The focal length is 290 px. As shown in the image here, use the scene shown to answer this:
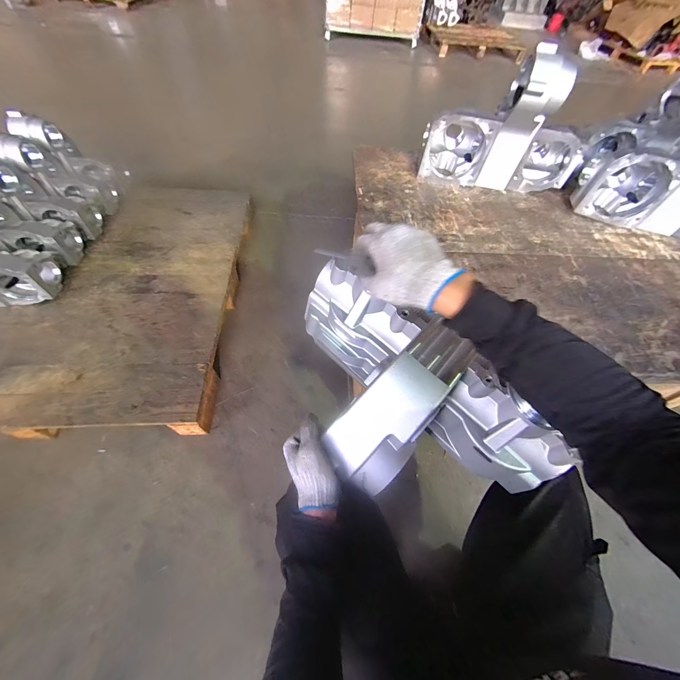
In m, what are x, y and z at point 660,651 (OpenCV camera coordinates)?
(0.769, 0.748, 0.700)

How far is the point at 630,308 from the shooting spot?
2.336 feet

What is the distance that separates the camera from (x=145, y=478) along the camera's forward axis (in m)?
0.87

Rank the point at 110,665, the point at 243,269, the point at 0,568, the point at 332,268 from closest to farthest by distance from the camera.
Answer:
1. the point at 332,268
2. the point at 110,665
3. the point at 0,568
4. the point at 243,269

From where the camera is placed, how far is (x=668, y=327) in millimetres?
684

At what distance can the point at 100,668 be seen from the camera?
0.66 m

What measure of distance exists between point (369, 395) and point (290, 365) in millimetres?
758

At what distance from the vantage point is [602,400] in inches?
11.23

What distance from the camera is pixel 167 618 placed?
0.71 meters

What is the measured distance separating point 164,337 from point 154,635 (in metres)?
0.80

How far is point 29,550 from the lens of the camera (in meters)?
0.76

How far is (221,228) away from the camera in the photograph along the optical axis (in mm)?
1330

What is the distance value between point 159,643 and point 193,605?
8.8 cm

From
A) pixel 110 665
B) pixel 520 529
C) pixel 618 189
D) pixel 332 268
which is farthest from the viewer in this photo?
pixel 618 189

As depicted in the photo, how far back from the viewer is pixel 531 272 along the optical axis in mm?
760

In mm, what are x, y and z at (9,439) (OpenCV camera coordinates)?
(-1000, 300, 884)

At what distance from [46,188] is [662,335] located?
82.15 inches

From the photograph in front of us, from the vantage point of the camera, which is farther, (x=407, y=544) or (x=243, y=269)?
(x=243, y=269)

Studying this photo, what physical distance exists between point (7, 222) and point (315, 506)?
57.99 inches

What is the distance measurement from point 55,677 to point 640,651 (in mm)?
1372

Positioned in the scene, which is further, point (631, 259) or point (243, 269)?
point (243, 269)

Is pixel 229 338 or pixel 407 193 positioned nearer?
pixel 407 193

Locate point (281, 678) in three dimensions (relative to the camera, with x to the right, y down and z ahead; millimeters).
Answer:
(-57, 332, 286)
